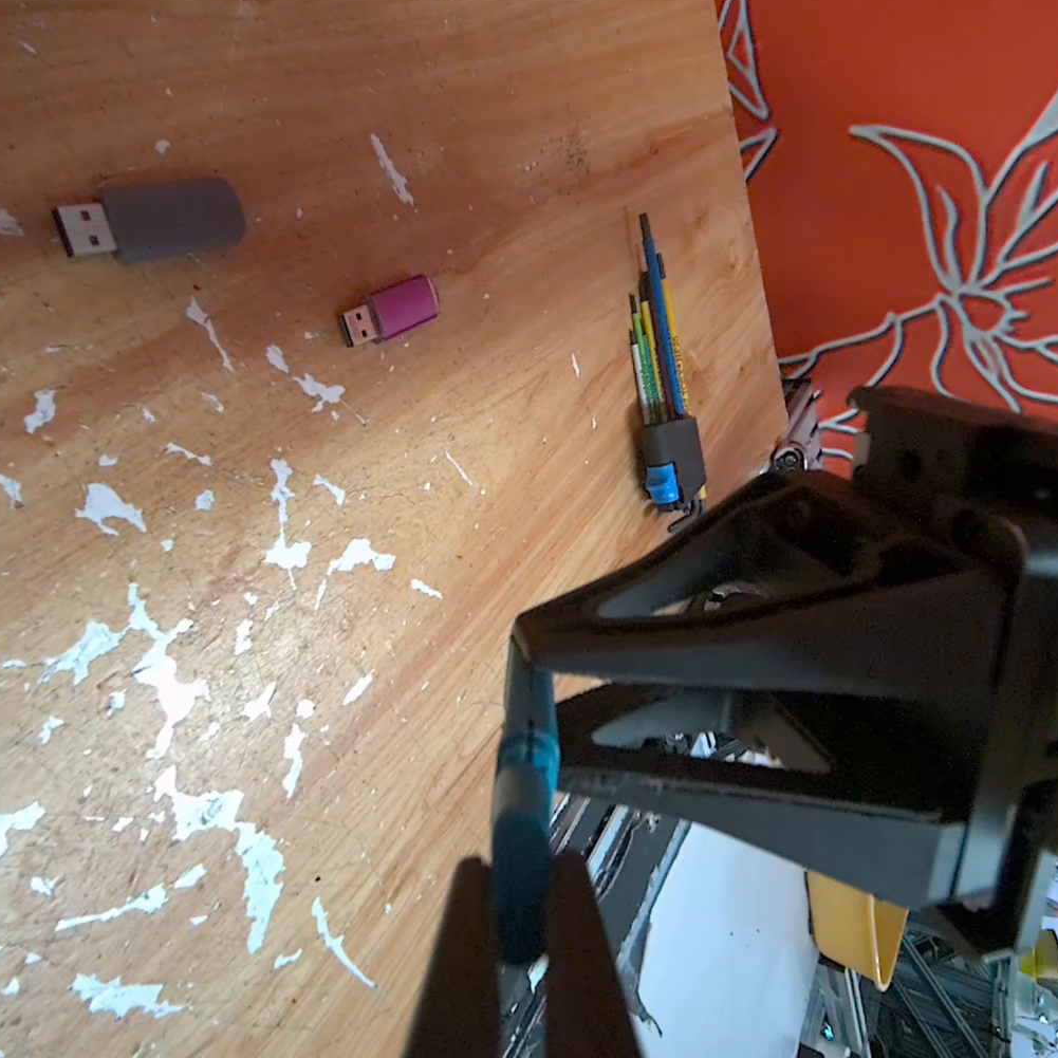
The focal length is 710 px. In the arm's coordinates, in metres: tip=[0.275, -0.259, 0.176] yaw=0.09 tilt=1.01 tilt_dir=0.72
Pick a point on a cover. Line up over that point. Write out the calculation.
Cover: at (522, 889)
Going straight down, the gripper lands at: (66, 711)
Offset right in the picture ≈ -0.006 m, after correcting for the viewing angle (in raw pixels, the point is right of the landing spot)
Offset up in the picture ≈ 0.004 m
Picture right, in the arm's axes = (cos(yaw), sin(yaw)) = (cos(0.09), sin(0.09)) = (0.996, 0.090)
Picture up, in the arm's axes = (-sin(yaw), cos(yaw)) = (-0.090, 0.996)
Move = offset right × picture right + offset up × picture up = -0.006 × (0.996, 0.090) + 0.004 × (-0.090, 0.996) = (-0.006, 0.003) m
New position = tip + move = (0.275, -0.259) + (-0.006, 0.003) = (0.269, -0.256) m
Length of the move = √((-0.006)² + 0.003²) = 0.007 m
Lined up before moving (within 0.02 m)? 0.007 < 0.02, so yes
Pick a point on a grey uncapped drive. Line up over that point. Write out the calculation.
Grey uncapped drive: at (154, 221)
Going straight down, the gripper lands at: (66, 711)
Offset right in the picture ≈ 0.014 m
Offset up in the picture ≈ 0.126 m
Picture right, in the arm's axes = (cos(yaw), sin(yaw)) = (cos(0.09), sin(0.09)) = (0.996, 0.090)
Picture up, in the arm's axes = (-sin(yaw), cos(yaw)) = (-0.090, 0.996)
Move = offset right × picture right + offset up × picture up = 0.014 × (0.996, 0.090) + 0.126 × (-0.090, 0.996) = (0.003, 0.127) m
New position = tip + move = (0.275, -0.259) + (0.003, 0.127) = (0.278, -0.132) m
Length of the move = √(0.003² + 0.127²) = 0.127 m
Lined up before moving (within 0.02 m)? 0.127 ≥ 0.02, so no
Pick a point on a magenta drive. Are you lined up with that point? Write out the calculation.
Magenta drive: at (390, 311)
Going straight down, the gripper lands at: (66, 711)
Offset right in the picture ≈ 0.101 m
Offset up in the picture ≈ 0.122 m
Picture right, in the arm's axes = (cos(yaw), sin(yaw)) = (cos(0.09), sin(0.09)) = (0.996, 0.090)
Picture up, in the arm's axes = (-sin(yaw), cos(yaw)) = (-0.090, 0.996)
Move = offset right × picture right + offset up × picture up = 0.101 × (0.996, 0.090) + 0.122 × (-0.090, 0.996) = (0.090, 0.131) m
New position = tip + move = (0.275, -0.259) + (0.090, 0.131) = (0.365, -0.128) m
Length of the move = √(0.090² + 0.131²) = 0.159 m
Lined up (within 0.02 m)? 0.159 ≥ 0.02, so no
